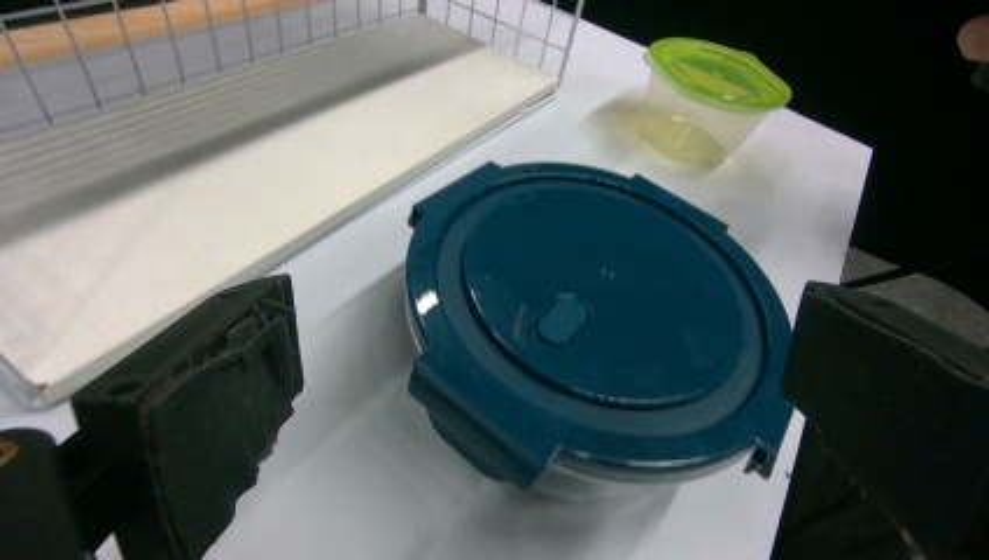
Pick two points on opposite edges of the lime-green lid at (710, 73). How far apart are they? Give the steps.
Actual span ≈ 10.7 cm
Opposite edges: (649, 56), (788, 96)
Span in the image = √((788 − 649)² + (96 − 56)²) = 145 px
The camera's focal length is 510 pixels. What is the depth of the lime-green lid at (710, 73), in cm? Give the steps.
Distance = focal length × actual span / span in the image = 510 × 10.7 / 145 = 37.6 cm
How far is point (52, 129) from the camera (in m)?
0.271
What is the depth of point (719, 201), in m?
0.368
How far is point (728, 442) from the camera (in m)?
0.155
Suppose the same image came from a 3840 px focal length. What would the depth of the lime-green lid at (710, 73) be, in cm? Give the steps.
Distance = focal length × actual span / span in the image = 3840 × 10.7 / 145 = 283.4 cm
